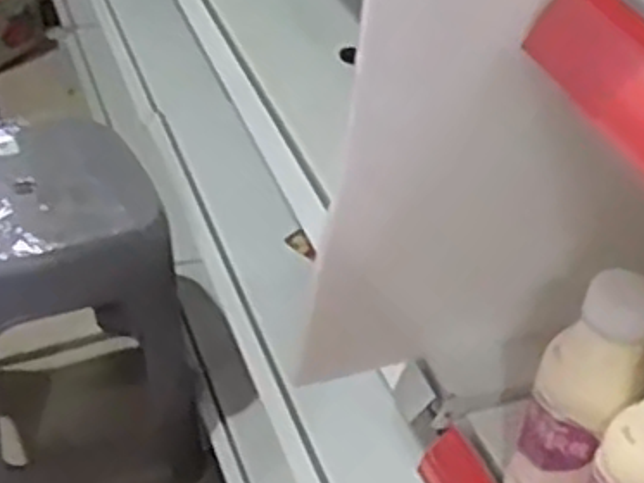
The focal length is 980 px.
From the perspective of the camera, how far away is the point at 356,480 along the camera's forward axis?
979 mm

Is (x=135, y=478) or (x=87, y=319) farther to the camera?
(x=87, y=319)

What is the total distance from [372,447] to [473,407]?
1.095 ft

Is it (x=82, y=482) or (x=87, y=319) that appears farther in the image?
(x=87, y=319)

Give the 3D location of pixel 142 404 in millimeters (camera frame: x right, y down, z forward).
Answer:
(-268, 244, 1464)

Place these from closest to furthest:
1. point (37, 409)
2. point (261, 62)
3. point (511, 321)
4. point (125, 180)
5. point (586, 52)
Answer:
point (586, 52)
point (511, 321)
point (125, 180)
point (261, 62)
point (37, 409)

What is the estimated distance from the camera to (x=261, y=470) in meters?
1.335

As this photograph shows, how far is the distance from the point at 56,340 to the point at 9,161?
467 mm

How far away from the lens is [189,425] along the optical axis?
1468 mm

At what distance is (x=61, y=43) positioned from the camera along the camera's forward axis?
2.308m

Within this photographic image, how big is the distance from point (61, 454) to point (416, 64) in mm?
1086

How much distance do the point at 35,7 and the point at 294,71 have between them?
4.062 ft

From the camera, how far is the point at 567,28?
0.455m

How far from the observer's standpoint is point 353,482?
3.213 ft

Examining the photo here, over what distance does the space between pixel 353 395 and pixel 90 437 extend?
564mm

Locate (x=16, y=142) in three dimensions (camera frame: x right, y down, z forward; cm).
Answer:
(-41.7, -13.5, 135.9)

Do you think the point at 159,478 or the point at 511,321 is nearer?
the point at 511,321

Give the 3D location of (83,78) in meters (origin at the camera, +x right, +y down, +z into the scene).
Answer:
(-0.538, -0.367, 2.253)

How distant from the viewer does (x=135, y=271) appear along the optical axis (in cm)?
133.0

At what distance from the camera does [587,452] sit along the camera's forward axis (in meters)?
0.542

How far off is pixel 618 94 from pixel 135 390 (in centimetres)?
119.2

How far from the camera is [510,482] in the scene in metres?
0.605

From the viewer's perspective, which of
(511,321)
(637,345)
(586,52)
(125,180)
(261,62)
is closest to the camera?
(586,52)
